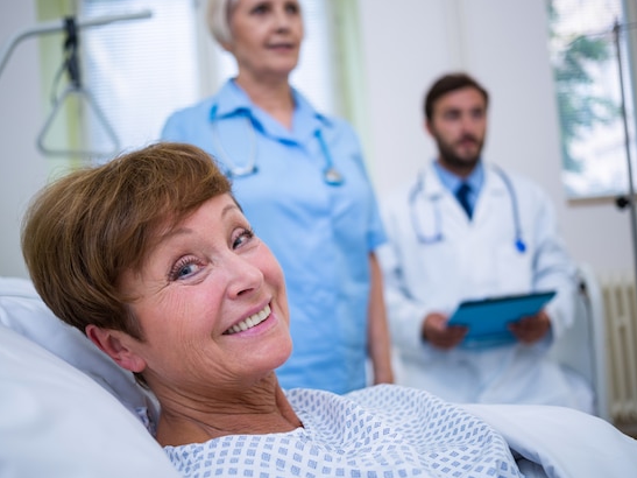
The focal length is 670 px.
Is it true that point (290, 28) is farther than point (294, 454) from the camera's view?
Yes

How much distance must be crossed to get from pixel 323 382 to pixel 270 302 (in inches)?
23.9

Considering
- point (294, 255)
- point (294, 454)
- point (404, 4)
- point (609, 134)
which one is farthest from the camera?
point (404, 4)

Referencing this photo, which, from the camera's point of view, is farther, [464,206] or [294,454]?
[464,206]

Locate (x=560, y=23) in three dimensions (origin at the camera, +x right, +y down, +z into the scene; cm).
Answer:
(70, -62, 195)

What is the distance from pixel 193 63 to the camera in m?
3.16

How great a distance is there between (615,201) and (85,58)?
237cm

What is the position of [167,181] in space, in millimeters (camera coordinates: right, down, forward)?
(-193, -74, 858)

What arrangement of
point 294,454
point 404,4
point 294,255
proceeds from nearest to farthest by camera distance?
point 294,454, point 294,255, point 404,4

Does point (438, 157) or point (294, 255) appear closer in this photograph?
point (294, 255)

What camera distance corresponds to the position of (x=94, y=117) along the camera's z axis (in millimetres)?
3156

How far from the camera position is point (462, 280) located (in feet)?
6.79

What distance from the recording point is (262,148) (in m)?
1.52

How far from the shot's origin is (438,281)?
209 cm

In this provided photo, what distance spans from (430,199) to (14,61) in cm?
186

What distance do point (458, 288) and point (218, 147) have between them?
0.95 meters

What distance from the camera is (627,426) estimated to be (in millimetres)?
2656

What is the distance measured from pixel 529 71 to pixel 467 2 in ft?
1.36

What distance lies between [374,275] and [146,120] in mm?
1845

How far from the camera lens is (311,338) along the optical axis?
1483mm

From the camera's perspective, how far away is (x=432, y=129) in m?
2.29

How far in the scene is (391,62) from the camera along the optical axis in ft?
9.74

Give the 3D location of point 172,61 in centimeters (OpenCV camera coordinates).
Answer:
(-68, -83, 315)
